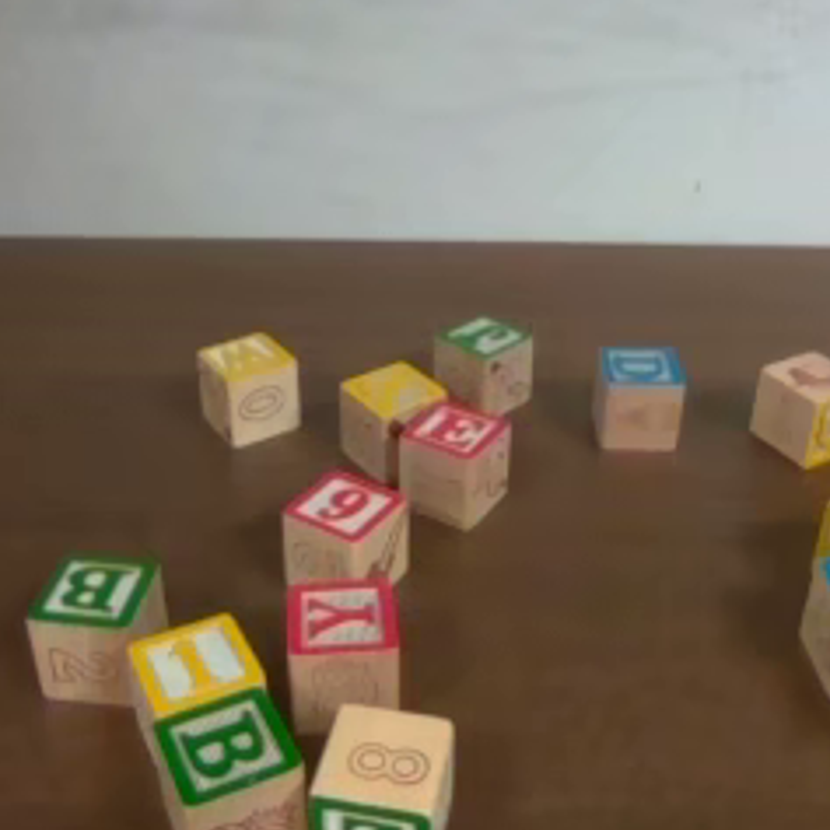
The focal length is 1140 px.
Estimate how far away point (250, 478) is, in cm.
43.1
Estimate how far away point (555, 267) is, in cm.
59.8
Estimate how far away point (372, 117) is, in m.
0.59
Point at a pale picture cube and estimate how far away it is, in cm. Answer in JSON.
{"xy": [253, 407], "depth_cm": 44.7}
